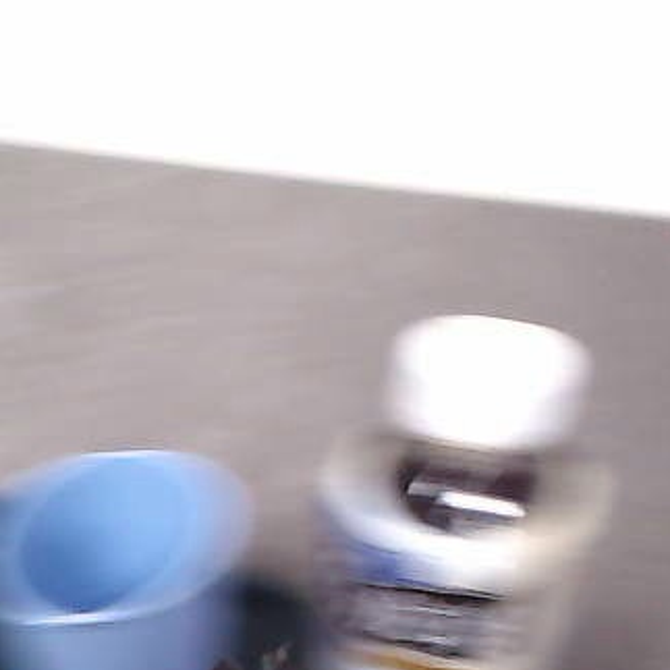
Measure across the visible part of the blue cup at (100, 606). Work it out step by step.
True size ≈ 13.8 cm
Endpoints: (0, 664), (247, 523)
Size in the image = √((247 - 0)² + (664 - 523)²) = 284 px
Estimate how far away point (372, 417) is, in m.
0.534
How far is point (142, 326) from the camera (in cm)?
62.4
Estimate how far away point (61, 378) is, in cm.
58.6
